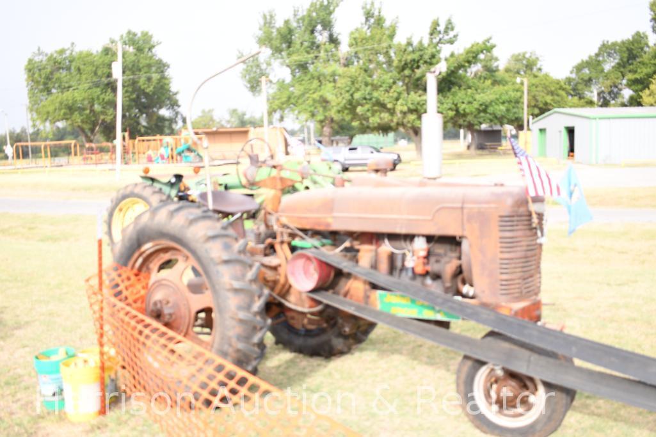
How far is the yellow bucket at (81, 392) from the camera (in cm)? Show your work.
Opposite edges: (78, 353), (84, 421)
Actual size ~ 41.4 cm
Size in the image = sqrt((84 - 78)**2 + (421 - 353)**2) = 68 px
Focal length ~ 640 px
Depth = focal length * actual size / size in the image = 640 * 41.4 / 68 = 389.6 cm
